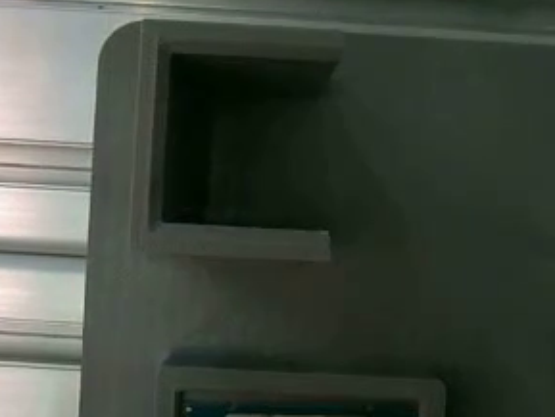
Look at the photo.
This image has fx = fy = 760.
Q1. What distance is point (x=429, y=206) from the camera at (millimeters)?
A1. 164 millimeters.

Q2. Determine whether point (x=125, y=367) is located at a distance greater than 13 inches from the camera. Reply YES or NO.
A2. NO.

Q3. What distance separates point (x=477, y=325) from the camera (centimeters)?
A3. 16.4 centimeters.

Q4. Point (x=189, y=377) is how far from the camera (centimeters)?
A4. 15.2 centimeters.

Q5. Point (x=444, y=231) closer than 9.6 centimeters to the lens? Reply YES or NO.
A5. NO.

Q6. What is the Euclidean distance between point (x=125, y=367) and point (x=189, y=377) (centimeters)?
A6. 1.7 centimeters.

